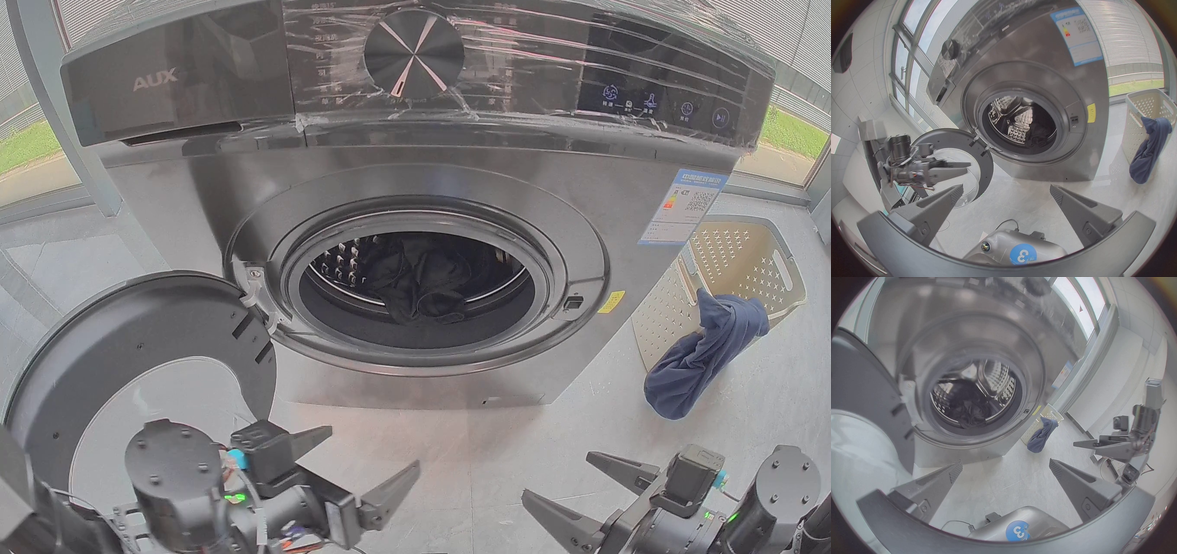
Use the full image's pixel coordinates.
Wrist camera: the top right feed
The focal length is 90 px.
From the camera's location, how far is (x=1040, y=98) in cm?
21.2

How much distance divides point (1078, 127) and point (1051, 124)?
0.610ft

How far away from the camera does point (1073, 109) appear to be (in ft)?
0.647

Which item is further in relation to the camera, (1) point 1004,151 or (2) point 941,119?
(2) point 941,119

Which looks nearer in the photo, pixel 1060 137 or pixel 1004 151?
pixel 1060 137

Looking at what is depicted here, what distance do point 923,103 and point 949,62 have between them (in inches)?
93.63

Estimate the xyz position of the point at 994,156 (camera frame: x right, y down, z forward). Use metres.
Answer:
(-0.058, 0.109, 0.544)

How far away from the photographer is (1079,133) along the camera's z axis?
233mm

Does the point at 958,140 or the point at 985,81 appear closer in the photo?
the point at 985,81

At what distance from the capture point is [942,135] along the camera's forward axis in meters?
0.342

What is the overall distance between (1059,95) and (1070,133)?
0.127 metres

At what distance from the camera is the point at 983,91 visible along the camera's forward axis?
0.258 m

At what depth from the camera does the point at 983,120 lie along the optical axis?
36.8 cm

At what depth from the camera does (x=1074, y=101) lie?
0.591 ft

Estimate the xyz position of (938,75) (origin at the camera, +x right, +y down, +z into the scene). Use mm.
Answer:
(-229, -216, 243)

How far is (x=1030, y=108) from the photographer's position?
541 millimetres

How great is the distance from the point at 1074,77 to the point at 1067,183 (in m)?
0.585

